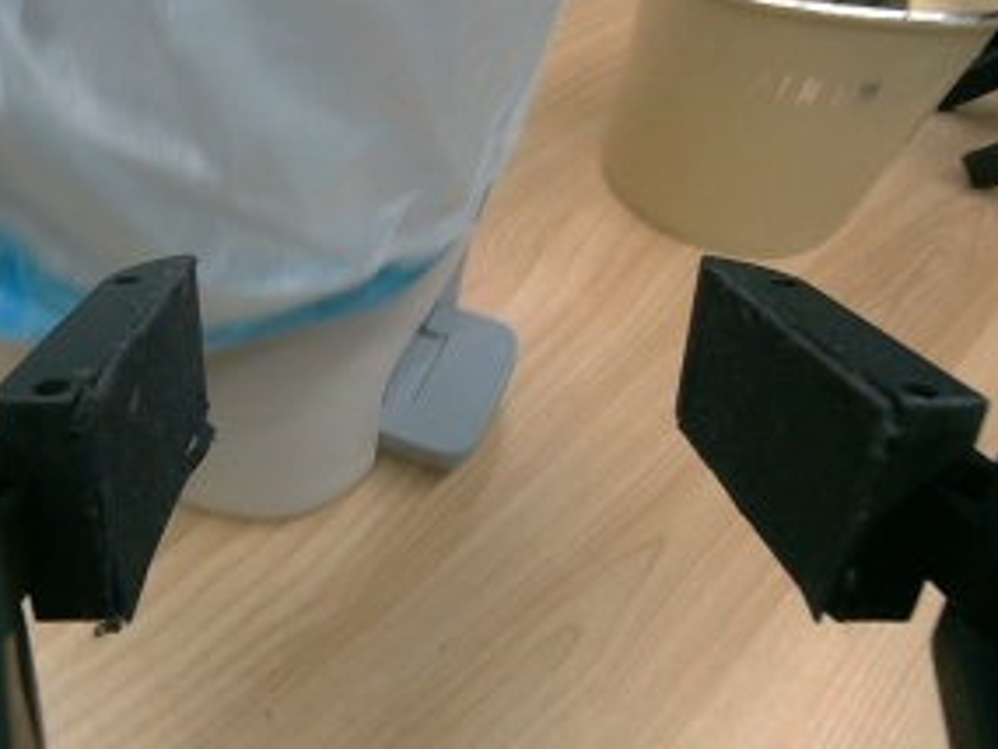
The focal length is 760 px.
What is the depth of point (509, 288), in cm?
36.3
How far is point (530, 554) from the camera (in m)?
0.276
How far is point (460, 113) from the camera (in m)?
0.158
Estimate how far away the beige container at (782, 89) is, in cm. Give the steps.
Real span ~ 13.0 cm
Edges: (634, 36), (934, 107)
Apparent span = sqrt((934 - 634)**2 + (107 - 36)**2) = 308 px
Distance = focal length * real span / apparent span = 760 * 13.0 / 308 = 32.1 cm
